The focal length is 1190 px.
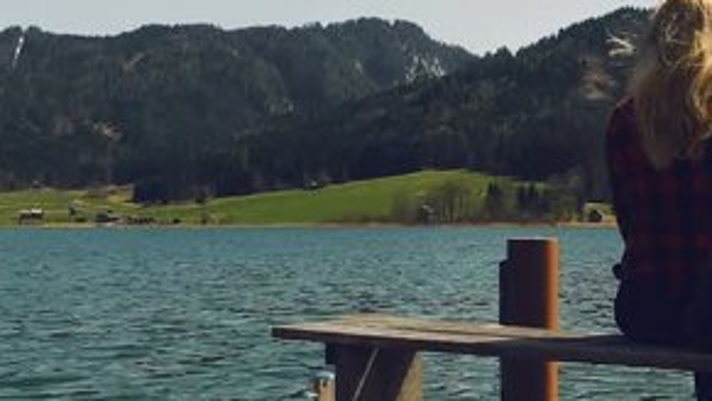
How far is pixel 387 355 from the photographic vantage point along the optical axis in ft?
27.4

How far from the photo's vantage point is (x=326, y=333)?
8.05m

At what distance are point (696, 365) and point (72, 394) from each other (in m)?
24.1

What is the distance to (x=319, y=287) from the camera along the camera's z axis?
6817 cm

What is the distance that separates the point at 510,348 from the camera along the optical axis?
714cm

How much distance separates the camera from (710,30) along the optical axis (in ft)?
22.4

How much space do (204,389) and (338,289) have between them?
121 feet

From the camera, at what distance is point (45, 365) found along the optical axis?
34452mm

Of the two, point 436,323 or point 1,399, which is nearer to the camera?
point 436,323

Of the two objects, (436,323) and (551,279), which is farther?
(551,279)

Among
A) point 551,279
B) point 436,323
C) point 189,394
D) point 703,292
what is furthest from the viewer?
point 189,394

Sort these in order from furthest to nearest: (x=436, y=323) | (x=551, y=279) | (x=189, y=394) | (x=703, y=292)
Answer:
(x=189, y=394) → (x=551, y=279) → (x=436, y=323) → (x=703, y=292)

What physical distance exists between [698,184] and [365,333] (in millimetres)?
2398

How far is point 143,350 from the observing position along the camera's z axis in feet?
124

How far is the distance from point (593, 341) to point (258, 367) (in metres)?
26.4

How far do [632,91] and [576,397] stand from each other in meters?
20.7

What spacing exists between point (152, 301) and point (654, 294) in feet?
177

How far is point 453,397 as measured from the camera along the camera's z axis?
27328 mm

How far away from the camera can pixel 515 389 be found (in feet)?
42.2

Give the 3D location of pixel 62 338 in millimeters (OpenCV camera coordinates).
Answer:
(-9862, 4685, 42074)

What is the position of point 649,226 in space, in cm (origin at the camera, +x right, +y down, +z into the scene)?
(184, 16, 735)

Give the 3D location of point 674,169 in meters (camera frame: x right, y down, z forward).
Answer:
(1.94, -0.19, 7.15)

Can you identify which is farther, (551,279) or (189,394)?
(189,394)
